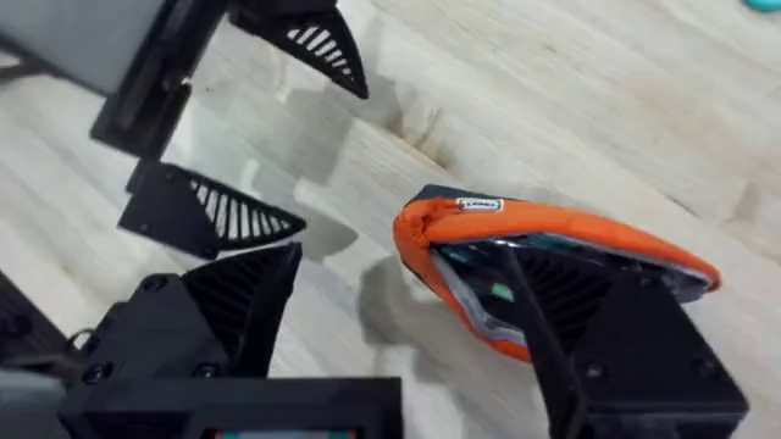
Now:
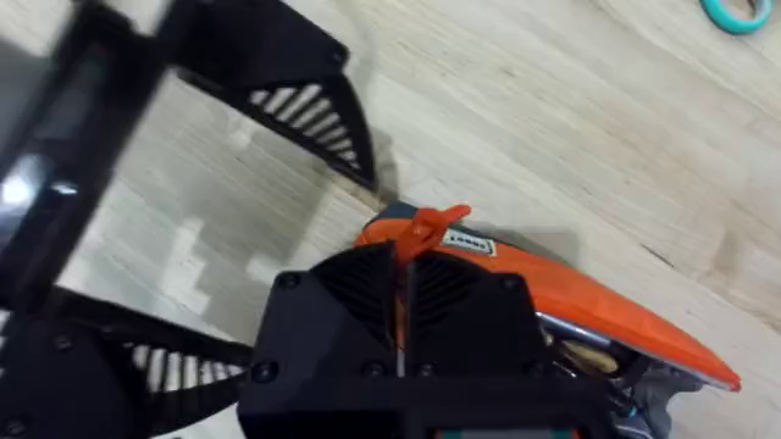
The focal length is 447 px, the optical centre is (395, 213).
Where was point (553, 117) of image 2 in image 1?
[588, 85]
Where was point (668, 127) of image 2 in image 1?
[694, 93]
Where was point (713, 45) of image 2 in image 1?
[742, 21]
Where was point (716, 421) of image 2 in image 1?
[729, 351]
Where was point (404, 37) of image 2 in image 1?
[463, 20]
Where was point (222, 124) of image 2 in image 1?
[316, 92]
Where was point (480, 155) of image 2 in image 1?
[523, 116]
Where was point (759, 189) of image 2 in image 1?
out of view
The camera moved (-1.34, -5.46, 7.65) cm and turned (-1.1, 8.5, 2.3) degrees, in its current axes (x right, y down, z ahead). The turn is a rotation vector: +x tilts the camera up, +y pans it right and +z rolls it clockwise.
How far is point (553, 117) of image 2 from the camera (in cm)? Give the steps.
In image 1: (588, 85)
Lens distortion: small
Without the rotation = (588, 85) rotated by (1.1, -8.5, -2.3) degrees = (509, 76)
Parallax in x = 509 - 553 = -44 px
Pixels from centre = 509 - 395 = 114 px
Depth = (focal length * move right - pixels from centre * move ahead) / parallax = (447 * (-1.34) - 114 * 7.65) / (-44) = (-598.98 - 872.1) / (-44) = -1471.08 / (-44) = 33.4 cm
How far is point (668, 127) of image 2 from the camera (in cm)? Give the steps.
In image 1: (694, 93)
Lens distortion: small
Without the rotation = (694, 93) rotated by (1.1, -8.5, -2.3) degrees = (603, 84)
Parallax in x = 603 - 668 = -65 px
Pixels from centre = 603 - 395 = 208 px
Depth = (focal length * move right - pixels from centre * move ahead) / parallax = (447 * (-1.34) - 208 * 7.65) / (-65) = (-598.98 - 1591.2) / (-65) = -2190.18 / (-65) = 33.7 cm
